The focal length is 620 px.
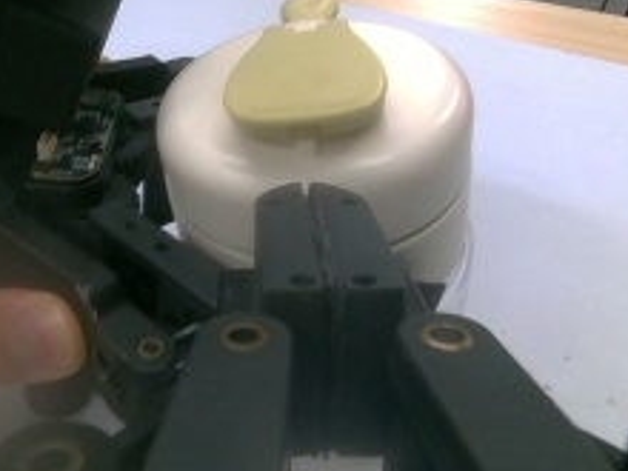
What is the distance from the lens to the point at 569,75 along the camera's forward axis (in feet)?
1.146

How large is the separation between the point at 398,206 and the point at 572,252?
0.150 m

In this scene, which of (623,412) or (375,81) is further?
(623,412)

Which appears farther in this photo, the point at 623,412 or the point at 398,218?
the point at 623,412

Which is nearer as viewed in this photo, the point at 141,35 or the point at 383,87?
the point at 383,87

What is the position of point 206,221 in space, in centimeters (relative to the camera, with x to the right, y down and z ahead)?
(-2.4, -0.3, 13.9)

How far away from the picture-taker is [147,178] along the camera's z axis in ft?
0.585

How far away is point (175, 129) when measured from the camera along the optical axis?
0.465 feet

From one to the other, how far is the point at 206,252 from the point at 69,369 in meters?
0.040

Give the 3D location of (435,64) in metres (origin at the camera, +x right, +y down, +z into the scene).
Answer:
(0.029, -0.042, 0.151)

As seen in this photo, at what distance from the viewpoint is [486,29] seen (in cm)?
44.1

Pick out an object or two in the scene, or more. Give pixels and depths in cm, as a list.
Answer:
- pale yellow-green lid handle (304, 75): 13.5 cm

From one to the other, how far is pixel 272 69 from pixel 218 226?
3.7cm

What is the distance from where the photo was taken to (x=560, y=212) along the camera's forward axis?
0.276m

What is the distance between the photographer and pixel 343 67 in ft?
0.448

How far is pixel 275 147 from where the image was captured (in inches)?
4.94

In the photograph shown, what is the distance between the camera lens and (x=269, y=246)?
0.282 ft

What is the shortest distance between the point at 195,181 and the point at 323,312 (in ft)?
0.219
